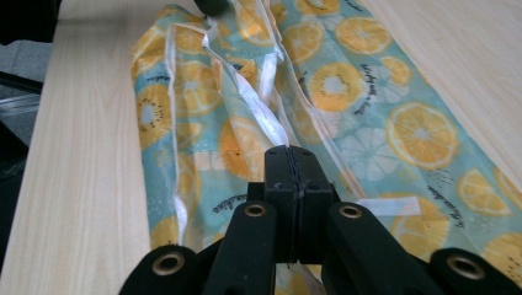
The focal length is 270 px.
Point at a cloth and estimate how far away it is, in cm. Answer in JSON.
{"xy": [287, 71], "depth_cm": 23.2}
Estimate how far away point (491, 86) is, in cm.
22.9
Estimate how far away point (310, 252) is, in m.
0.08
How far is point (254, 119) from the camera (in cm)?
15.1
